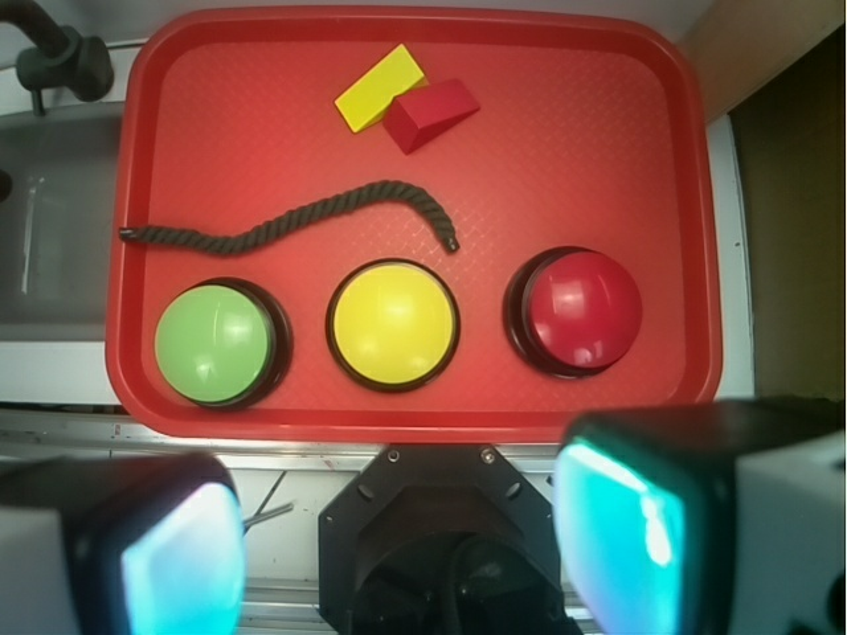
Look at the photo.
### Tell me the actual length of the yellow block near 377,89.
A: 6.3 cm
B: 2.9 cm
A

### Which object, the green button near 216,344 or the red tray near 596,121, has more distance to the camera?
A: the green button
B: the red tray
B

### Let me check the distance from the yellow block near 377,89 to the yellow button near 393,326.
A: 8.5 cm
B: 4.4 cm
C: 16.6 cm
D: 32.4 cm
C

